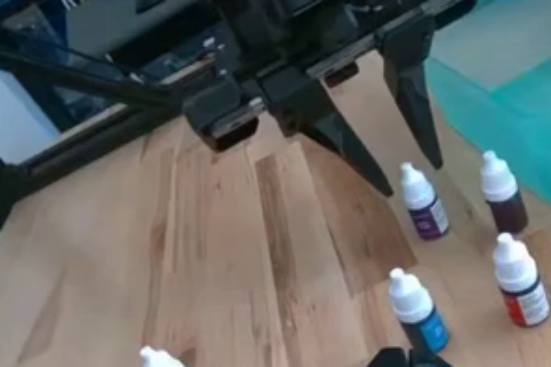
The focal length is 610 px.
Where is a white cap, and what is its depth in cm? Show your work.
Position in the image: (412, 304)
Edge pixels: (395, 269), (421, 321)
Size in the image = sqrt((421 - 395)^2 + (321 - 269)^2) = 58 px
True size: about 2.6 cm
Depth = focal length * true size / size in the image = 610 * 2.6 / 58 = 27.3 cm
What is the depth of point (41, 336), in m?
0.464
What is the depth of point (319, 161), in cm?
48.9
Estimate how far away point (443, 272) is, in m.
0.331
